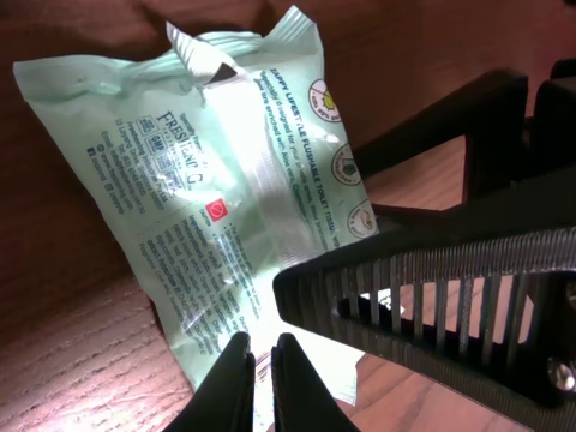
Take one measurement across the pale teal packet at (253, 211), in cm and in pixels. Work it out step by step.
Real span: about 7.0 cm
Edge pixels: (125, 251), (359, 179)
Span in pixels = sqrt((359 - 125)^2 + (251 - 179)^2) = 245 px
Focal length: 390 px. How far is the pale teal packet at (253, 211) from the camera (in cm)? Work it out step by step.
Depth = focal length * real span / span in pixels = 390 * 7.0 / 245 = 11.1 cm
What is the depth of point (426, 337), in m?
0.09
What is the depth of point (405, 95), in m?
0.18
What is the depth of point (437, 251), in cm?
7.5
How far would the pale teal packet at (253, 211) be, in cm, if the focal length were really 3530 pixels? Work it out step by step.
Depth = focal length * real span / span in pixels = 3530 * 7.0 / 245 = 100.9 cm
